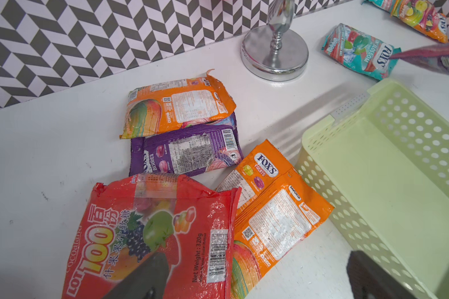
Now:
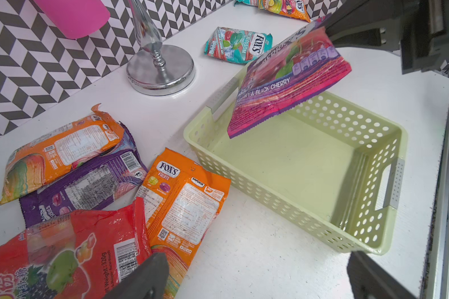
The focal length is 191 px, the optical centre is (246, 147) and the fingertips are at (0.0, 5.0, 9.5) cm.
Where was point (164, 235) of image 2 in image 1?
[249, 236]
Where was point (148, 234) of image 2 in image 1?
[234, 226]
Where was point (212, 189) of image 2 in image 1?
[309, 208]
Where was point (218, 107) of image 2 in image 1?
[340, 119]
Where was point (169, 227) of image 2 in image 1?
[256, 229]
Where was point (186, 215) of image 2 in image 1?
[274, 223]
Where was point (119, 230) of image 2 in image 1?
[217, 216]
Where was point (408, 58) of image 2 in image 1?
out of view
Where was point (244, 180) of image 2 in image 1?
[350, 215]
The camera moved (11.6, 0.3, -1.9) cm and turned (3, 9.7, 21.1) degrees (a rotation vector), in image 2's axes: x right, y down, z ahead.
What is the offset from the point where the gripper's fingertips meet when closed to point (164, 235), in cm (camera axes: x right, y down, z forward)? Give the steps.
Match in image 1: (249, 236)
Lens distortion: small
Without the rotation = (249, 236) rotated by (-3, -9.7, -21.1) degrees = (252, 247)
Parallax in x = 252 - 164 = 88 px
Pixels from centre = 252 - 246 = 6 px
Depth = (focal length * move right - pixels from centre * move ahead) / parallax = (191 * 11.6 - 6 * (-1.9)) / 88 = (2215.6 - (-11.4)) / 88 = 2227 / 88 = 25.3 cm
Right of the camera: about -11.0 cm
Down from the camera: about 11.0 cm
Offset = (right, down, depth) - fingertips = (-11.0, 11.0, 25.3) - (0.0, 5.0, 9.5) = (-11.0, 6.0, 15.8) cm
Would closing now pinch that exact spot? no
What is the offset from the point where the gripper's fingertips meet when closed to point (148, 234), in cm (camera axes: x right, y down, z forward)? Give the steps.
Match in image 1: (234, 226)
Lens distortion: small
Without the rotation = (234, 226) rotated by (-3, -9.7, -21.1) degrees = (234, 244)
Parallax in x = 234 - 148 = 86 px
Pixels from centre = 234 - 246 = -12 px
Depth = (focal length * move right - pixels from centre * move ahead) / parallax = (191 * 11.6 - (-12) * (-1.9)) / 86 = (2215.6 - 22.8) / 86 = 2192.8 / 86 = 25.5 cm
Right of the camera: about -13.2 cm
Down from the camera: about 10.9 cm
Offset = (right, down, depth) - fingertips = (-13.2, 10.9, 25.5) - (0.0, 5.0, 9.5) = (-13.2, 5.9, 16.0) cm
Would closing now pinch that exact spot? no
